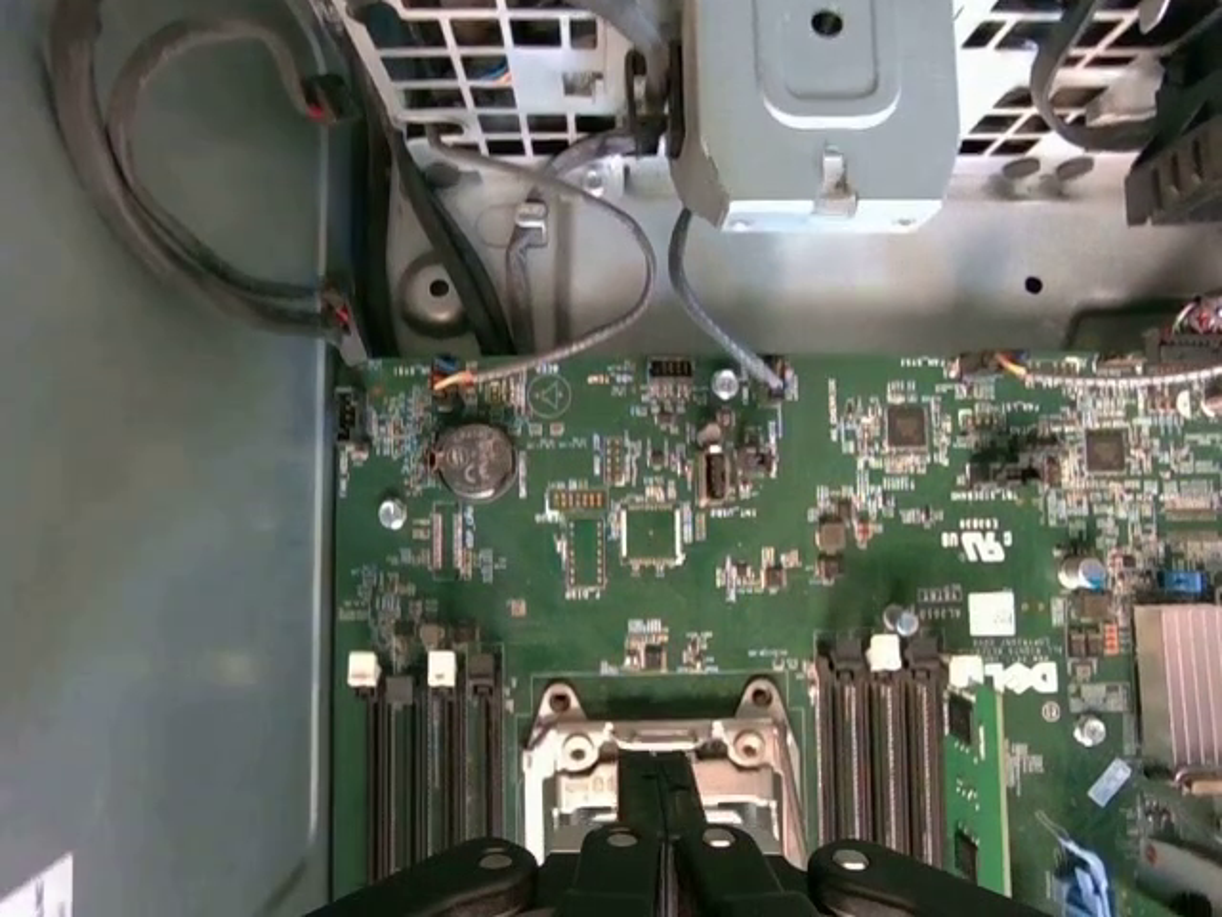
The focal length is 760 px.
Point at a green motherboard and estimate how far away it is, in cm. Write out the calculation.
Pixel: (919, 545)
Opposite edges: (336, 618), (1132, 640)
Span in the image = sqrt((1132 - 336)^2 + (640 - 618)^2) = 796 px
Physical span ≈ 22.6 cm
Depth = focal length * physical span / span in the image = 760 * 22.6 / 796 = 21.6 cm
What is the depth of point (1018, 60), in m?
0.180
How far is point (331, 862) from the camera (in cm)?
20.6
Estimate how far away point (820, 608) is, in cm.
21.2
